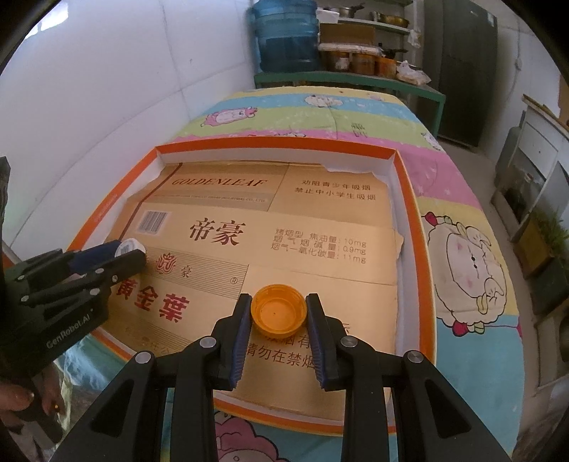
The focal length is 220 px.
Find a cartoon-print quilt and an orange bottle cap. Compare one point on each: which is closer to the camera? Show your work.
Cartoon-print quilt: at (462, 256), depth: about 13.9 cm
Orange bottle cap: at (278, 314), depth: about 11.3 cm
Comparison: 11.3 < 13.9
Closer to the camera: orange bottle cap
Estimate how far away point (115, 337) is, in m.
0.121
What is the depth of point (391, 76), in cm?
63.3
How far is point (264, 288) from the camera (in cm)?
11.6
